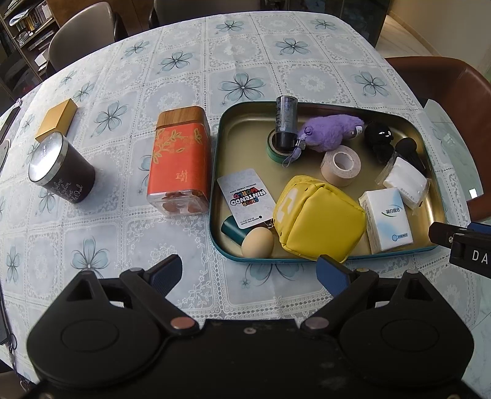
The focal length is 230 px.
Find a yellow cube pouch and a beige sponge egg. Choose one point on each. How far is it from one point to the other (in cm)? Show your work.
Yellow cube pouch: pixel (319, 218), depth: about 18.5 cm
Beige sponge egg: pixel (258, 242), depth: about 23.0 cm
Gap in the image plane: about 5.7 cm
Depth gap = 23.0 - 18.5 = 4.5 cm
Total distance = sqrt(gap in the image plane^2 + depth gap^2) = sqrt(5.7^2 + 4.5^2) = 7.3 cm
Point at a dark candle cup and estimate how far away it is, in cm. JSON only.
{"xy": [61, 169], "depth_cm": 22.9}
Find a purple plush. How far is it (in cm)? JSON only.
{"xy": [331, 132], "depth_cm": 26.2}
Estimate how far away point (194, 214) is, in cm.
27.8
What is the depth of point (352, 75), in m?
0.37
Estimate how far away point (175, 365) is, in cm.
4.4
